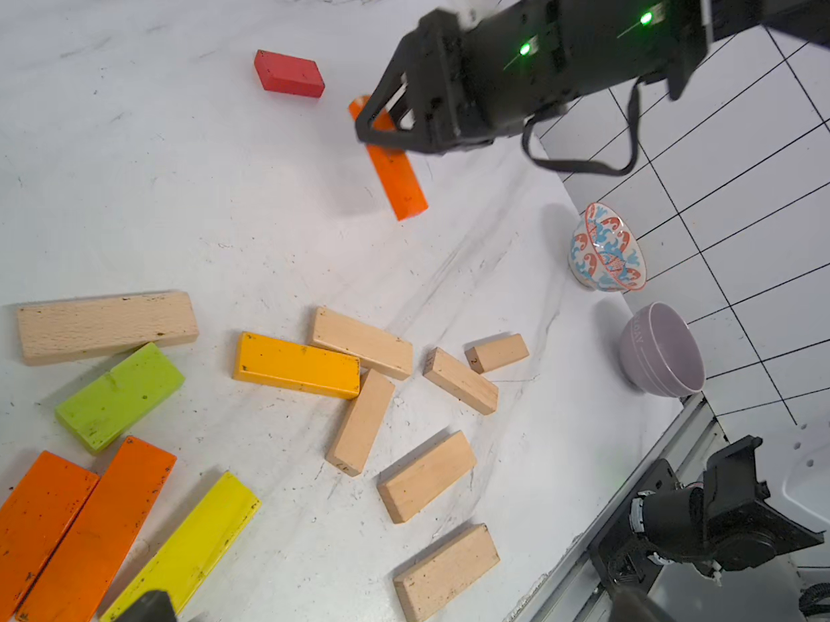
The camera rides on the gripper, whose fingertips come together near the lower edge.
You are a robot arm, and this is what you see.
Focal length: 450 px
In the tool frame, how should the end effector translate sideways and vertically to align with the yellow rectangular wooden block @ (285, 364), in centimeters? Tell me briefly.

You'd move 7cm to the left and 6cm down.

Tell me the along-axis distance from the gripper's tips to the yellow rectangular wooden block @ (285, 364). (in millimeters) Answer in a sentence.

The approach-axis offset between the TCP and the yellow rectangular wooden block @ (285, 364) is 215mm.

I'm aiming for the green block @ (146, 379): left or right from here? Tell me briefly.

Measured against the claw, the green block @ (146, 379) lies left.

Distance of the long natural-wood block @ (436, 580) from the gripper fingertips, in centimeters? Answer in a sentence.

The gap between the jaw tips and the long natural-wood block @ (436, 580) is about 25cm.

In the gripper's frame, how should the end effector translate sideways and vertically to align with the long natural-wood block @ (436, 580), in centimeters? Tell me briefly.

The gripper should go 4cm to the right and 19cm down.

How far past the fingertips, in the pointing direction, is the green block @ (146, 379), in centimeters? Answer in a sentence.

Ignoring sideways offset, the green block @ (146, 379) is ahead of the fingertips along the approach axis by 17cm.

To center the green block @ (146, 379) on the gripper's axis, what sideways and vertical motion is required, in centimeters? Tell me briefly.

Shift 14cm to the left and 4cm down.

